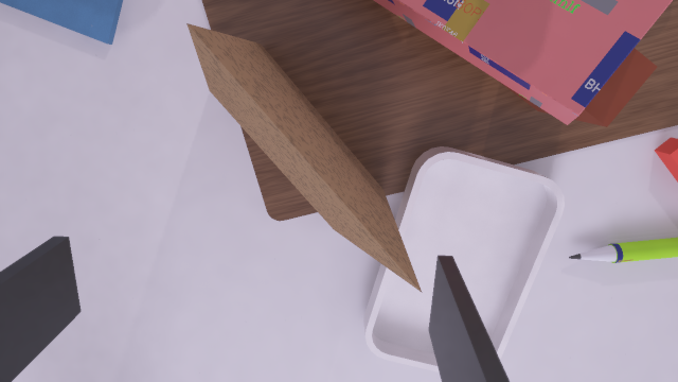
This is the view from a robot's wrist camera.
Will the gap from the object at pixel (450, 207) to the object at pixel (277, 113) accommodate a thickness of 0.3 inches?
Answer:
yes
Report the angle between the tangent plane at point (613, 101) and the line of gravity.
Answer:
90°
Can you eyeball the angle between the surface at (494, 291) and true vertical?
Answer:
90°
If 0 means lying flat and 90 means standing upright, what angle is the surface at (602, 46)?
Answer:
24°
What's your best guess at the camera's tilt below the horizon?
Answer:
75°
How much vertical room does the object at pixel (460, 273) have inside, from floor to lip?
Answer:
0.7 inches
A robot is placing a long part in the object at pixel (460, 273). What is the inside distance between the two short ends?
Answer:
7.1 inches
